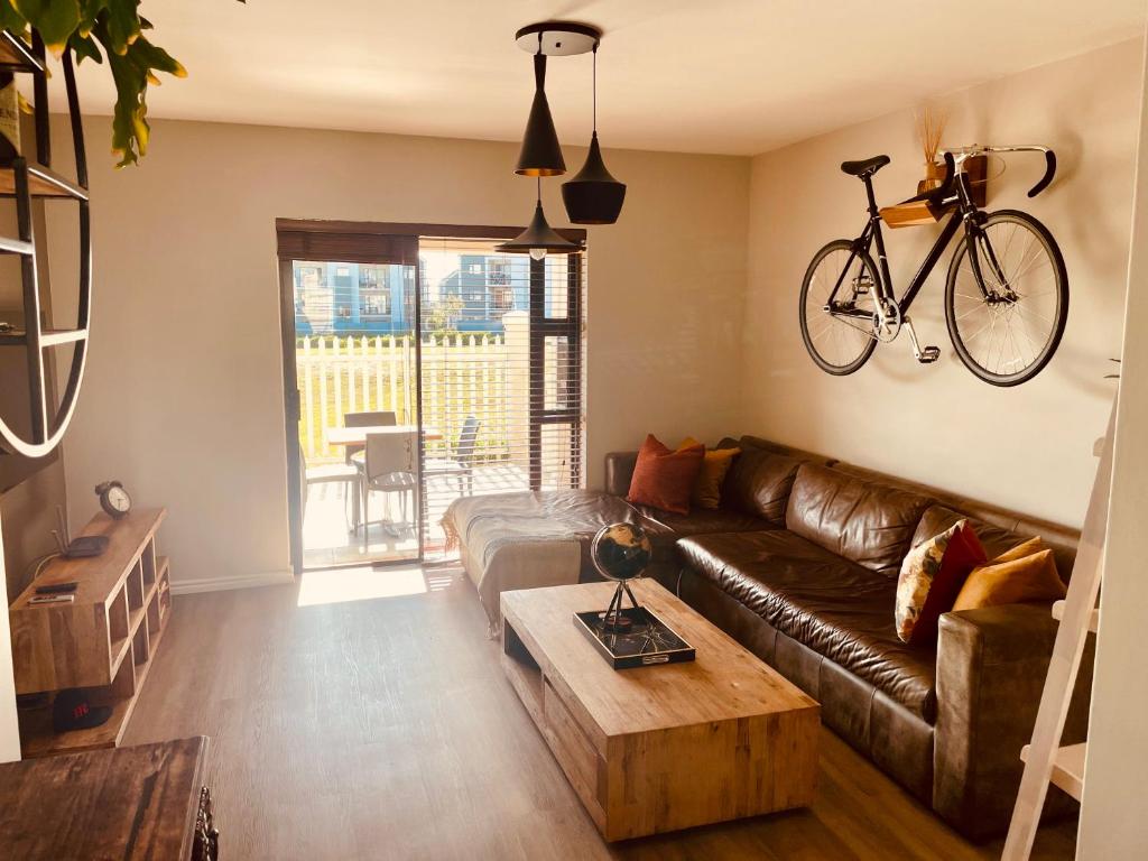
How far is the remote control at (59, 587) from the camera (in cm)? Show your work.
Opposite edges: (35, 590), (77, 586)
True size across the view ≈ 15.7 cm
Size in the image = √((77 − 35)² + (590 − 586)²) = 42 px
Focal length ≈ 860 px
Distance from the camera = focal length × true size / size in the image = 860 × 15.7 / 42 = 321.5 cm
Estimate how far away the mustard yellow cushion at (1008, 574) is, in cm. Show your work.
Opposite edges: (956, 597), (1066, 588)
True size across the view ≈ 34.9 cm
Size in the image = √((1066 − 956)² + (597 − 588)²) = 110 px
Distance from the camera = focal length × true size / size in the image = 860 × 34.9 / 110 = 272.9 cm
